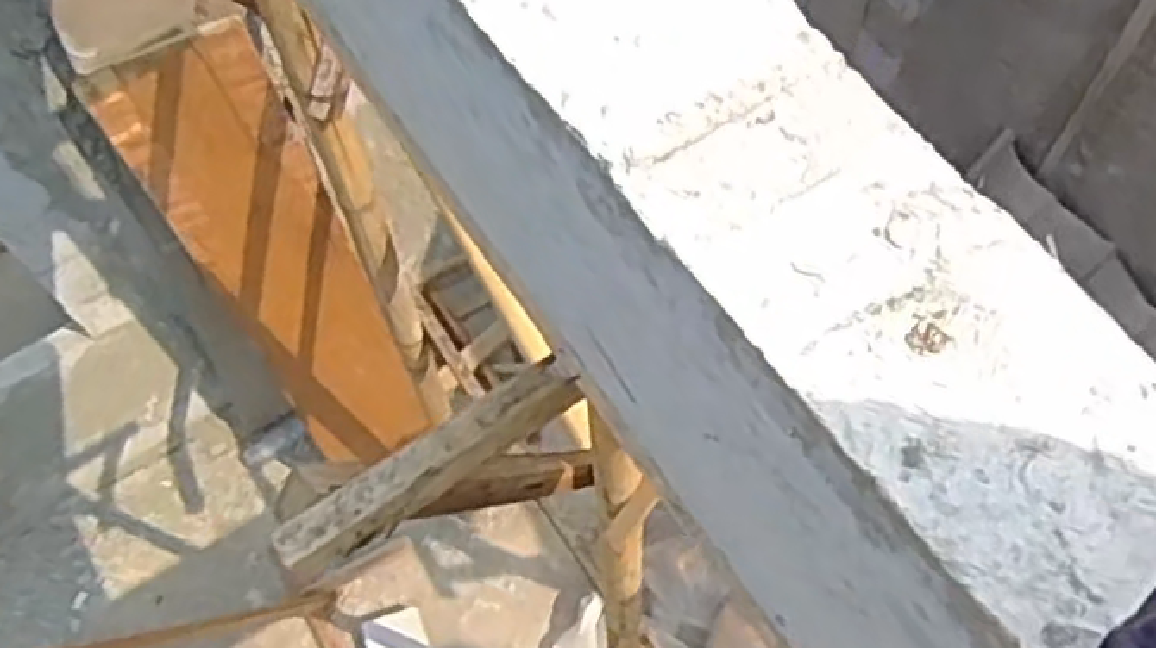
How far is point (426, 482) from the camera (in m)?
0.93
